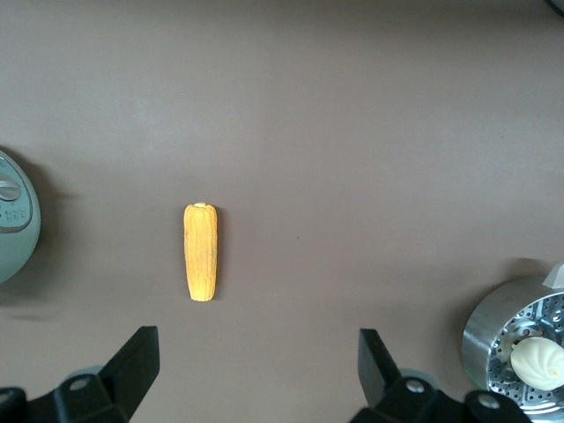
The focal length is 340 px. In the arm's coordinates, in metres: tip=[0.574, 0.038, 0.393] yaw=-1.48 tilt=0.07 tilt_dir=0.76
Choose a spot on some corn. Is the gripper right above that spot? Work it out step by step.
Corn: pixel (201, 250)
Spot straight below the gripper: (285, 234)
Error right in the picture: about -0.129 m
Error up in the picture: about -0.019 m
Picture right, in the arm's axes = (cos(yaw), sin(yaw)) = (cos(-1.48), sin(-1.48)) = (0.091, -0.996)
Picture up, in the arm's axes = (-sin(yaw), cos(yaw)) = (0.996, 0.091)
Move = error right * picture right + error up * picture up = -0.129 * (0.091, -0.996) + (-0.019) * (0.996, 0.091) = (-0.031, 0.127) m
New position = tip + move = (0.574, 0.038) + (-0.031, 0.127) = (0.543, 0.165) m
Distance to move = sqrt((-0.031)^2 + 0.127^2) = 0.131 m
Lined up (within 0.02 m)? 0.131 >= 0.02, so no
